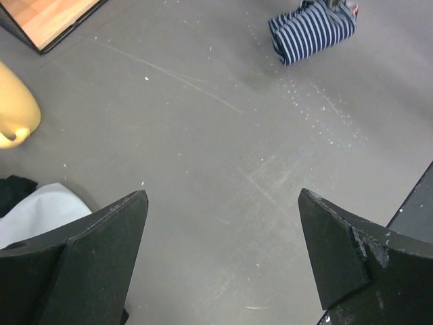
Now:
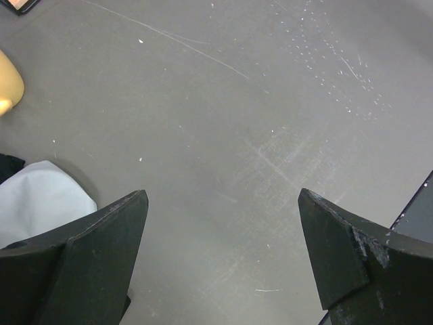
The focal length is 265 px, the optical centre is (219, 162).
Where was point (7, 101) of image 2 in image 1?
[26, 129]
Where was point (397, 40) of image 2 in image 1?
[372, 82]
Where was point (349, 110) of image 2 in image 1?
[331, 142]
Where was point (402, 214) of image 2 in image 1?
hidden
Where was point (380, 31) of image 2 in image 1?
[357, 73]
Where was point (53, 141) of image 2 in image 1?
[64, 165]
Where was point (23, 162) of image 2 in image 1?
[35, 184]
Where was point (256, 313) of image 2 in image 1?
out of view
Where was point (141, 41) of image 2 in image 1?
[146, 78]
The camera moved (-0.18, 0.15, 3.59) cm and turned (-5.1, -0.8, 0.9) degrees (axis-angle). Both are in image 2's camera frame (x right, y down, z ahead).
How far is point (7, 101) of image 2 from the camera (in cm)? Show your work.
In image 1: (26, 129)
Lens distortion: small
With the camera's turn undone = (26, 129) rotated by (5.1, 0.8, -0.9) degrees = (28, 108)
Disparity in x = 28 - 7 = 21 px
Pixels from centre = 28 - 219 = -191 px
Depth = (focal length * move right - pixels from centre * move ahead) / disparity = (265 * (-0.18) - (-191) * 3.59) / 21 = (-47.7 - (-685.69)) / 21 = 637.99 / 21 = 30.4 cm
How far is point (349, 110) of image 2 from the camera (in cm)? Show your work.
In image 1: (331, 142)
Lens distortion: small
With the camera's turn undone = (331, 142) rotated by (5.1, 0.8, -0.9) degrees = (336, 116)
Disparity in x = 336 - 349 = -13 px
Pixels from centre = 336 - 219 = 117 px
Depth = (focal length * move right - pixels from centre * move ahead) / disparity = (265 * (-0.18) - 117 * 3.59) / (-13) = (-47.7 - 420.03) / (-13) = -467.73 / (-13) = 36.0 cm
